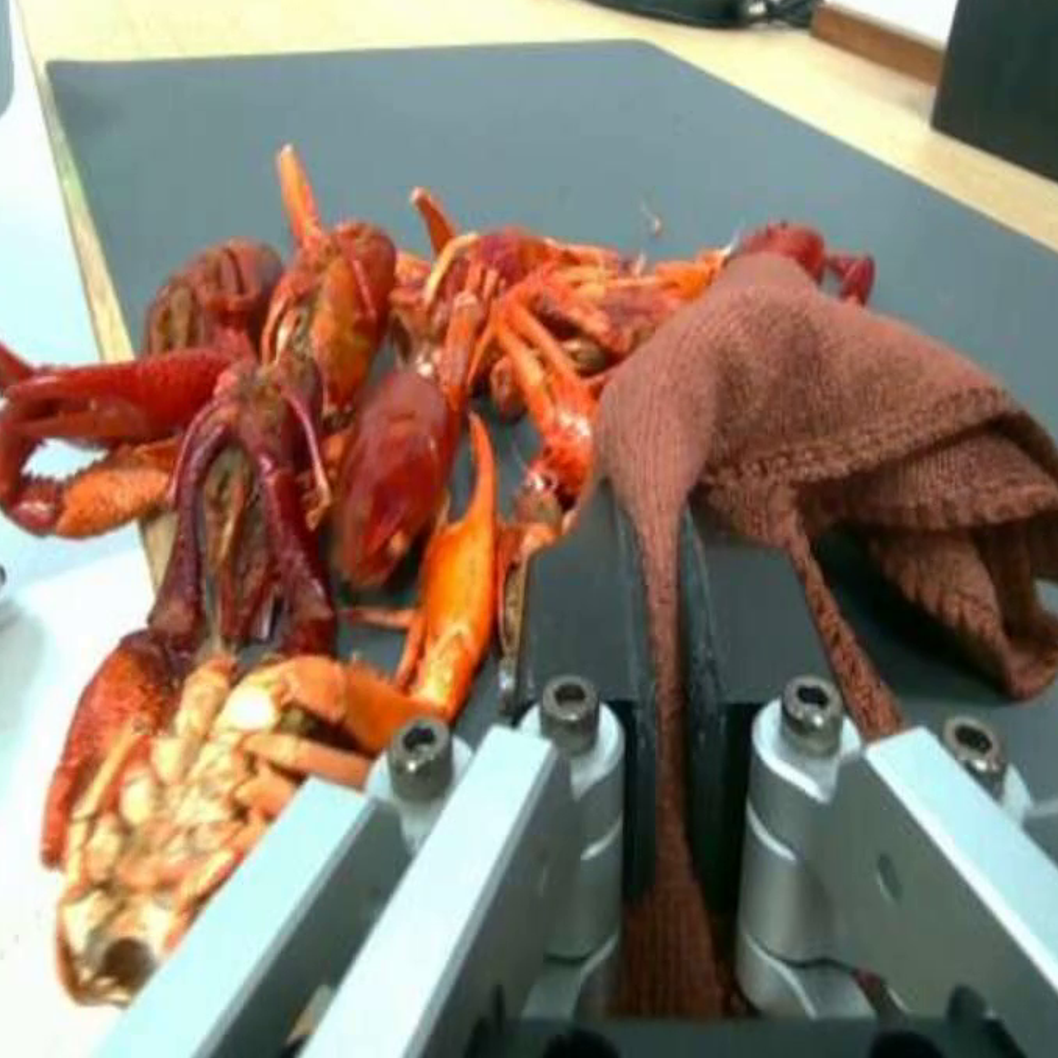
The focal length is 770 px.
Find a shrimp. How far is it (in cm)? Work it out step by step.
Location: (397, 459)
Opposite edges: (353, 424), (455, 449)
Apparent span = √((455 − 353)² + (449 − 424)²) = 105 px
Physical span ≈ 2.4 cm
Depth = focal length × physical span / apparent span = 770 × 2.4 / 105 = 17.6 cm
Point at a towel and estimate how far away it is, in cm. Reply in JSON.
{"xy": [830, 434], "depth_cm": 13.9}
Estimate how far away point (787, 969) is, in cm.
8.6
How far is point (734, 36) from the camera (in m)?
0.663
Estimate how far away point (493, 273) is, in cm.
23.5
